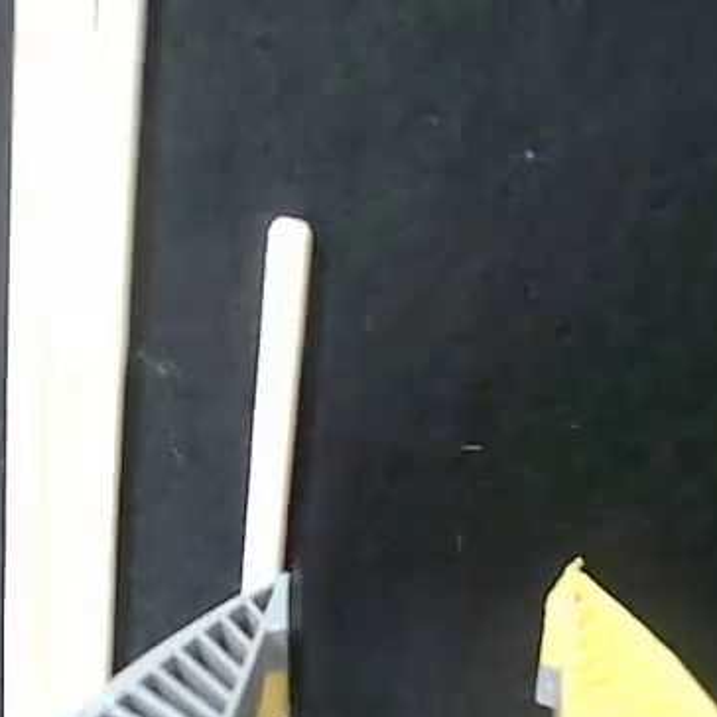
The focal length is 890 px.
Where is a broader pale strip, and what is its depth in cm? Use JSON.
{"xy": [79, 48], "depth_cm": 12.6}
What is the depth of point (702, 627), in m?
0.130
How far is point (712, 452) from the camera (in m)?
0.125
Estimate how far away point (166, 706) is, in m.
0.104
